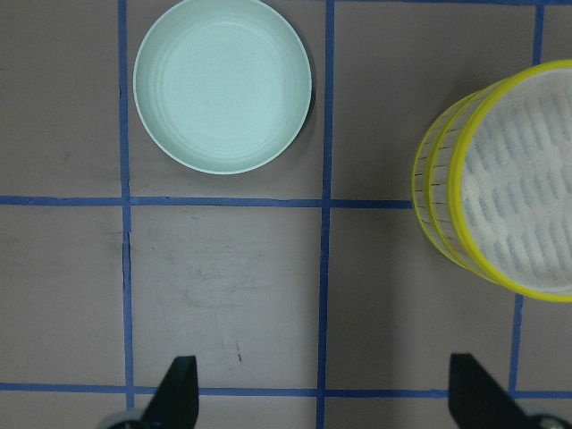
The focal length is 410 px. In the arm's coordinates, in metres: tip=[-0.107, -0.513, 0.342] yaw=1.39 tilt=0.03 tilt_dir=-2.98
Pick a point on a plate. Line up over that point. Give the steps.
Plate: pixel (223, 73)
Where the gripper would land: (301, 239)
Error right in the image ≈ -0.090 m
Error up in the image ≈ 0.197 m
Image right, in the arm's axes = (cos(yaw), sin(yaw)) = (cos(1.39), sin(1.39)) = (0.180, 0.984)
Image up, in the arm's axes = (-sin(yaw), cos(yaw)) = (-0.984, 0.180)
Move = error right × image right + error up × image up = -0.090 × (0.180, 0.984) + 0.197 × (-0.984, 0.180) = (-0.210, -0.053) m
Target = tip + move = (-0.107, -0.513) + (-0.210, -0.053) = (-0.317, -0.566) m
Length of the move = √((-0.210)² + (-0.053)²) = 0.217 m
Lined up to begin with (within 0.02 m)? 0.217 ≥ 0.02, so no
